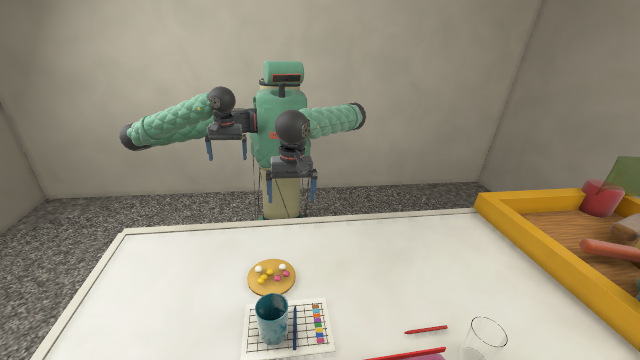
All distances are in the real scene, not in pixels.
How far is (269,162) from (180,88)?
1350 mm

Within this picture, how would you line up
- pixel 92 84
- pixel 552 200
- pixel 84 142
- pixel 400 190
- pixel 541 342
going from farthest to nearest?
1. pixel 400 190
2. pixel 84 142
3. pixel 92 84
4. pixel 552 200
5. pixel 541 342

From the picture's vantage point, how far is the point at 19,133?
233.1 cm

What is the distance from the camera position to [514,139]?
2922mm

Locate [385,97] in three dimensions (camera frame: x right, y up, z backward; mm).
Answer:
(644, 811, -2747)

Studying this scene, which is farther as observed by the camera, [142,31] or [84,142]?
[84,142]

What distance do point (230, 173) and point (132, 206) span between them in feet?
3.025

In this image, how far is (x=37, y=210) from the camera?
246.4 centimetres

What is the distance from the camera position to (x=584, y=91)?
2266 millimetres

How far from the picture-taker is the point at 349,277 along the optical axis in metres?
1.022

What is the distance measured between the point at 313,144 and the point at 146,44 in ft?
5.292

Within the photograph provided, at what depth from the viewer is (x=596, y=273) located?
970mm

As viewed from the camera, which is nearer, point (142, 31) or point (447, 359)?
point (447, 359)

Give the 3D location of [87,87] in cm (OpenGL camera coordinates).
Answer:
(-188.3, 74.9, -226.3)

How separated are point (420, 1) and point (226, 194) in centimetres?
252.7

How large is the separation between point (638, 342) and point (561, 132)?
7.203ft

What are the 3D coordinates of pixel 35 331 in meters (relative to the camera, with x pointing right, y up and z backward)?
(-1.551, -0.826, -1.523)

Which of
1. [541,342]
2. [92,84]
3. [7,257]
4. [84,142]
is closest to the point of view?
[541,342]

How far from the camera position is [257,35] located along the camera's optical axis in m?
2.304

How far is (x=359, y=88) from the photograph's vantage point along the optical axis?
266.0 cm

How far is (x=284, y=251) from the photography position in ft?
3.685

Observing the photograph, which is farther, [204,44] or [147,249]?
[204,44]

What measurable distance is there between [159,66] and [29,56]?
0.893m
